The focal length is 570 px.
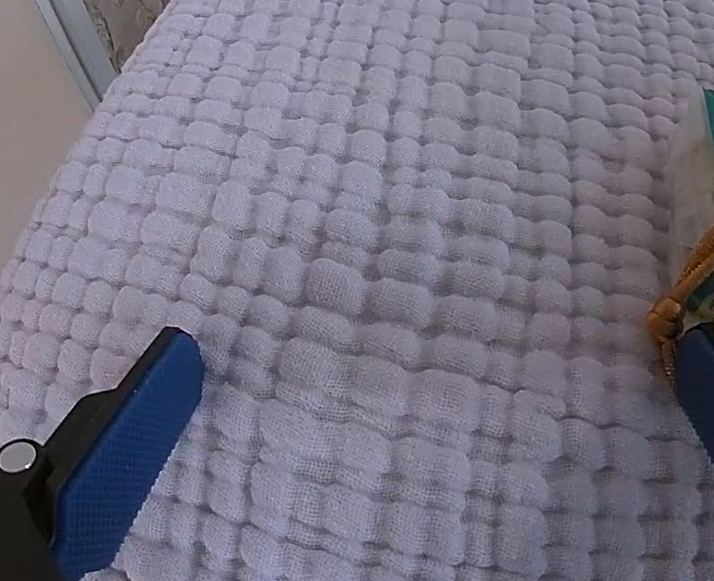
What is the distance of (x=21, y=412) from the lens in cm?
10.6

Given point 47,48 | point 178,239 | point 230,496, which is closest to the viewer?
point 230,496

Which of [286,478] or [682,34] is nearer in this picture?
[286,478]

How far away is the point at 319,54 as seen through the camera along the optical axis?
13.9 cm

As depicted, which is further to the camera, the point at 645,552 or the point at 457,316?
the point at 457,316

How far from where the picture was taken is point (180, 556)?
3.62 inches

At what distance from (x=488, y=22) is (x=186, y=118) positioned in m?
0.08

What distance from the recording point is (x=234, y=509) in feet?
0.31

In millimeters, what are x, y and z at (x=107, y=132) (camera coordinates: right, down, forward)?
(-66, -38, 136)

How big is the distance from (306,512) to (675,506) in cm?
6.4

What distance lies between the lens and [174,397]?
0.10m

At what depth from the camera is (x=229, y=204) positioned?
12.2 centimetres

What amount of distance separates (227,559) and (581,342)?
0.07 metres

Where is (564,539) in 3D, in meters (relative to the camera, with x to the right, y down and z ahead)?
(0.033, 0.044, 0.086)

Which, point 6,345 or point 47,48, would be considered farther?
point 47,48

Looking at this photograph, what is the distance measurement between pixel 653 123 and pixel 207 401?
0.386 feet

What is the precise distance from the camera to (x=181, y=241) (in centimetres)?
11.9

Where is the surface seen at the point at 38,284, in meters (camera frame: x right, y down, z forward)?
(-0.074, 0.002, 0.118)

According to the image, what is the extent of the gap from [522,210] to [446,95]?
0.04 meters

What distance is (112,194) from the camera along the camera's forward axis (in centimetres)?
12.7

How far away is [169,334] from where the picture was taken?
0.324ft

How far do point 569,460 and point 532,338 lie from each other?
24 mm

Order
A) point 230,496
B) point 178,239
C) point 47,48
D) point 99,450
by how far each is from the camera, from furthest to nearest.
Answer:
point 47,48 → point 178,239 → point 230,496 → point 99,450
